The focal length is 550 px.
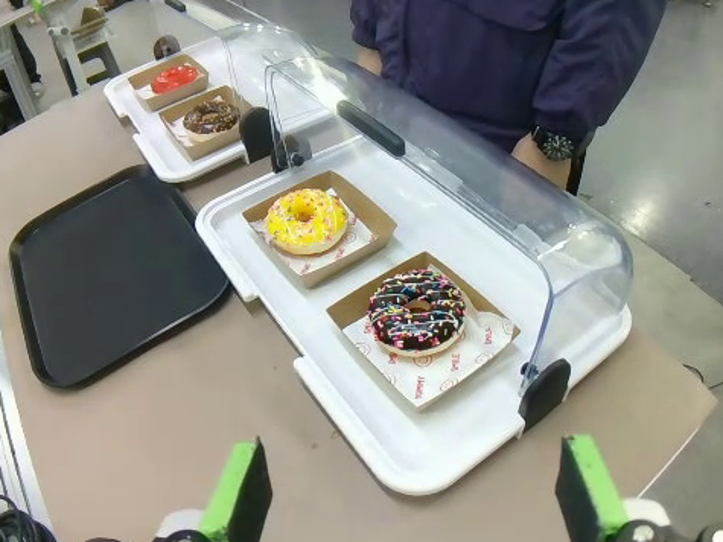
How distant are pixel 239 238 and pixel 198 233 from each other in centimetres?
5.1

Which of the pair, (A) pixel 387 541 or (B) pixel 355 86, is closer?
(A) pixel 387 541

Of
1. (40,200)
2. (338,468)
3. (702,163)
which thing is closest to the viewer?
(338,468)

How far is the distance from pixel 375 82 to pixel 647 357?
39.0cm

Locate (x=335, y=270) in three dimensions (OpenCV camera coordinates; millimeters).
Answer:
(-28, -1, 598)

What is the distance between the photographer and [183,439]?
48.6cm

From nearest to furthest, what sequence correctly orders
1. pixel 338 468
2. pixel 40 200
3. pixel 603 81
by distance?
pixel 338 468 → pixel 603 81 → pixel 40 200

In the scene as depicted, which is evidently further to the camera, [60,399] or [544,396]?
[60,399]

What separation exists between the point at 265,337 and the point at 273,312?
30 millimetres

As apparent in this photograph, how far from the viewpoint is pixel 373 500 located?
43.4 cm

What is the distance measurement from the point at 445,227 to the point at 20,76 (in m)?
2.025

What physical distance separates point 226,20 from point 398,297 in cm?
46.6

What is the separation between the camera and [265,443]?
1.566ft

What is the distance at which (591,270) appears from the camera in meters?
0.368

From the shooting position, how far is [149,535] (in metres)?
0.422

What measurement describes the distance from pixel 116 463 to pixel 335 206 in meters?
0.372

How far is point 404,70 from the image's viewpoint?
2.590ft

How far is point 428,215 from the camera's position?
2.169ft

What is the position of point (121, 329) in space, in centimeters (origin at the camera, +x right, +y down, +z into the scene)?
(-27.6, 6.6, 58.4)

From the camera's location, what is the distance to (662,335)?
5.072ft

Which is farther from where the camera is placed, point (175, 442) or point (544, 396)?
point (175, 442)

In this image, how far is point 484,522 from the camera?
1.343 feet

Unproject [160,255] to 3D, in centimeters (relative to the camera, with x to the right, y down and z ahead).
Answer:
(-25.3, -2.1, 66.0)
